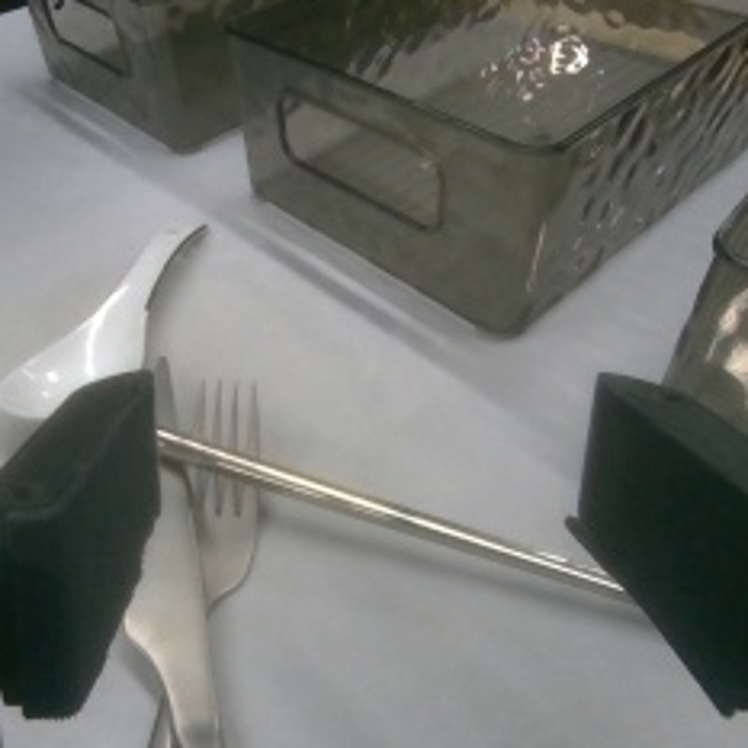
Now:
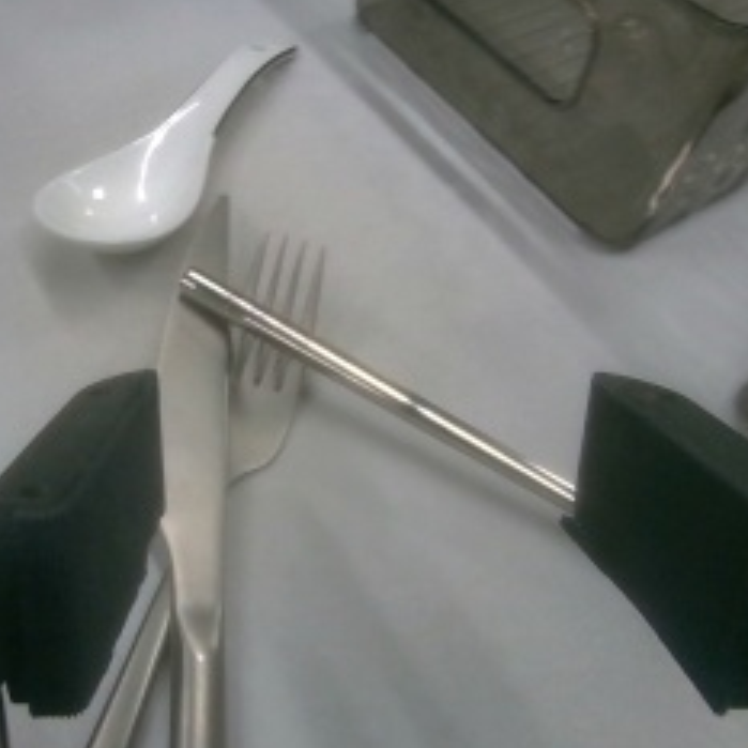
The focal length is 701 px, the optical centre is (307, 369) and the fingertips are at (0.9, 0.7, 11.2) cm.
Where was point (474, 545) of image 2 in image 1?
[443, 618]
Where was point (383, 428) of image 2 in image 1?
[340, 530]
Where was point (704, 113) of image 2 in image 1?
[542, 215]
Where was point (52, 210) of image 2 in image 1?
[12, 397]
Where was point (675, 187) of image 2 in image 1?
[541, 275]
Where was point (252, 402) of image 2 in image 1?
[216, 531]
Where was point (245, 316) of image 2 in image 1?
[198, 455]
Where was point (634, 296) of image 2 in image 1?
[534, 372]
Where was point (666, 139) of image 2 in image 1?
[522, 240]
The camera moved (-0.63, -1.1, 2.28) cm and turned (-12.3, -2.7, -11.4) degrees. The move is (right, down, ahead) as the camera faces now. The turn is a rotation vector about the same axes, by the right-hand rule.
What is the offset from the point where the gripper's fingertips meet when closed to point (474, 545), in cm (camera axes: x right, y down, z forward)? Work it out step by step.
In image 1: (443, 618)
Lens distortion: small
Without the rotation = (443, 618) rotated by (12.3, 2.7, 11.4) degrees = (434, 484)
Shift in y = 484 - 545 = -61 px
Pixels from centre = 484 - 369 = 115 px
Depth = (focal length * move down - pixels from centre * move ahead) / shift = (701 * (-1.1) - 115 * 2.28) / (-61) = (-771.1 - 262.2) / (-61) = -1033.3 / (-61) = 16.9 cm
Right of the camera = (x - centre x) * depth / focal length = (474 - 307) * 16.9 / 701 = 4.0 cm
Down from the camera = (y - centre y) * depth / focal length = (545 - 369) * 16.9 / 701 = 4.2 cm
Offset = (right, down, depth) - fingertips = (4.0, 4.2, 16.9) - (0.9, 0.7, 11.2) = (3.1, 3.5, 5.7) cm
Would closing now pinch that exact spot? no
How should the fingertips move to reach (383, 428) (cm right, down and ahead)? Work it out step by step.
In image 1: (340, 530)
Lens distortion: small
Without the rotation = (340, 530) rotated by (12.3, 2.7, 11.4) degrees = (355, 384)
Shift in y = 384 - 428 = -44 px
Pixels from centre = 384 - 369 = 15 px
Depth = (focal length * move down - pixels from centre * move ahead) / shift = (701 * (-1.1) - 15 * 2.28) / (-44) = (-771.1 - 34.2) / (-44) = -805.3 / (-44) = 18.3 cm
Right of the camera = (x - centre x) * depth / focal length = (383 - 307) * 18.3 / 701 = 2.0 cm
Down from the camera = (y - centre y) * depth / focal length = (428 - 369) * 18.3 / 701 = 1.5 cm
Offset = (right, down, depth) - fingertips = (2.0, 1.5, 18.3) - (0.9, 0.7, 11.2) = (1.1, 0.8, 7.1) cm
Would closing now pinch that exact spot? no
